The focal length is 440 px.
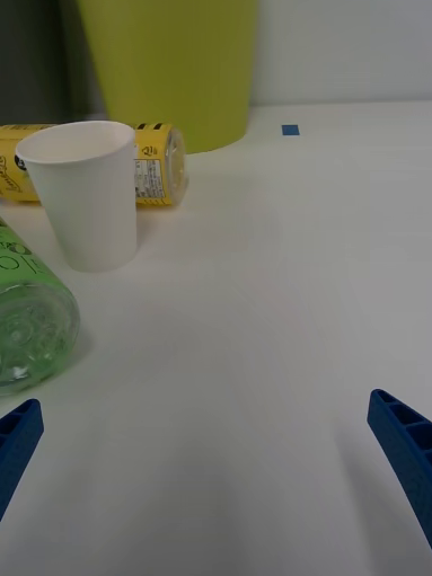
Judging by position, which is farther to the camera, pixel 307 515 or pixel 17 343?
pixel 17 343

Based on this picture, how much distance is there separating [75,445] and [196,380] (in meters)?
0.06

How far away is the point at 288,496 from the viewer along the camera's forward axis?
6.78 inches

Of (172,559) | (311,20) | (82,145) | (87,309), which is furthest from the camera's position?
(311,20)

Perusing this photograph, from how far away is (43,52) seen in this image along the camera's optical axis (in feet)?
1.46

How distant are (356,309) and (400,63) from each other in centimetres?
45.3

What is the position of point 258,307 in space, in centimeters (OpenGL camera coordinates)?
(2.5, -1.1, -26.2)

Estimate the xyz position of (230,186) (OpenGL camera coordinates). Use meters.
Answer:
(0.013, 0.091, -0.397)

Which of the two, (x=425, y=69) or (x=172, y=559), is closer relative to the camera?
(x=172, y=559)

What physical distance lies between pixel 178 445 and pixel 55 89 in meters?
0.44

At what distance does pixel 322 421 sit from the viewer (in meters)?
0.20

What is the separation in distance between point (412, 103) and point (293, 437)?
1.778 ft

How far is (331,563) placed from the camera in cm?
15.3

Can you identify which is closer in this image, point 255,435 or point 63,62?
point 255,435

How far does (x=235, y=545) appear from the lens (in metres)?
0.16

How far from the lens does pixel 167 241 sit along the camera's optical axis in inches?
12.76

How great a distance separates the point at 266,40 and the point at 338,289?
1.363 ft

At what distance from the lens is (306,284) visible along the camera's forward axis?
0.28 metres

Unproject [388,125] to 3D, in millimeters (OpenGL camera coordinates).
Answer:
(199, 188, -509)

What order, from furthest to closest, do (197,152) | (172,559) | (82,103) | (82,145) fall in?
(82,103) → (197,152) → (82,145) → (172,559)

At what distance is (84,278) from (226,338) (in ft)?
0.36

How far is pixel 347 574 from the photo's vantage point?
15.0 centimetres

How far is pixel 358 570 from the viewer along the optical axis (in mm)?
151
